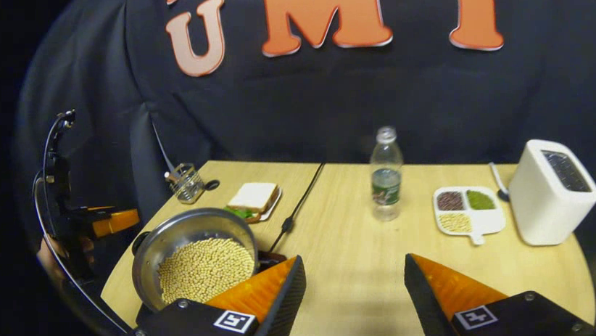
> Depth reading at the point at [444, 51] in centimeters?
Around 43.8 centimetres.
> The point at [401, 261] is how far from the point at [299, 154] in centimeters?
Around 53.1 centimetres.
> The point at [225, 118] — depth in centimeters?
Around 79.9 centimetres.
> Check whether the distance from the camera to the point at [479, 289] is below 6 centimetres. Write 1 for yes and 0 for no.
0
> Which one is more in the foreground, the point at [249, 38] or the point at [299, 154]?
The point at [249, 38].
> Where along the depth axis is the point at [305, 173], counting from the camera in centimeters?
Around 70.0 centimetres.
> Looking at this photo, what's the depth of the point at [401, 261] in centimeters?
Around 37.0 centimetres.
